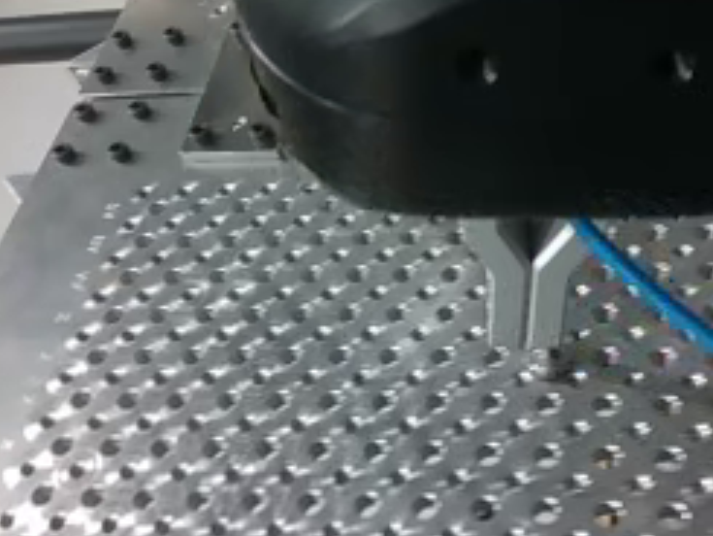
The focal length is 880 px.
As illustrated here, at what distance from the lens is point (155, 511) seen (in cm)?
31.7

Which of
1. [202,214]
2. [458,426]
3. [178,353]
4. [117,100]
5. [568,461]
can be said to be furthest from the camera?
[117,100]

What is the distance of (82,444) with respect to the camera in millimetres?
343

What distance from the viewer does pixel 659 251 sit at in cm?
33.6

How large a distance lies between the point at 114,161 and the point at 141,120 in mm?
29

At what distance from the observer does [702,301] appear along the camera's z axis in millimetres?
317

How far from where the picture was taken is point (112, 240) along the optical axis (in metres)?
0.410

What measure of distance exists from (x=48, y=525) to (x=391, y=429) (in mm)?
124

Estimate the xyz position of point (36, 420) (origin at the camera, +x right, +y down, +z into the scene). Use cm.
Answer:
(-12.2, 5.9, 35.5)

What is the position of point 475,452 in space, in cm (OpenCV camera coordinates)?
(4.1, 6.4, 30.1)

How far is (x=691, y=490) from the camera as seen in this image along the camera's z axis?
27.4 centimetres

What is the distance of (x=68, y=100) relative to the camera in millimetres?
1719

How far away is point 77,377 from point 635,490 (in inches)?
8.62

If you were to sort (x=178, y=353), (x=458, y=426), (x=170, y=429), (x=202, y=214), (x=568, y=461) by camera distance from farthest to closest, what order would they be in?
1. (x=202, y=214)
2. (x=178, y=353)
3. (x=170, y=429)
4. (x=458, y=426)
5. (x=568, y=461)

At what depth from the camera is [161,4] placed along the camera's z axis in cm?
52.8

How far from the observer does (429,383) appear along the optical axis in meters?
0.324

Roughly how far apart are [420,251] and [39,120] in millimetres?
1488

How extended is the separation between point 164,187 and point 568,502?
242 mm

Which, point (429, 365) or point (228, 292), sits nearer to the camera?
point (429, 365)

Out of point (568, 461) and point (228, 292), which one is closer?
point (568, 461)

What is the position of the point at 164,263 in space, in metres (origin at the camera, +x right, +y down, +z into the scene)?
(-0.082, -0.002, 0.394)

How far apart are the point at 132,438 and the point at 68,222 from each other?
0.423 ft

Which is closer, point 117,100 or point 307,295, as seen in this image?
point 307,295
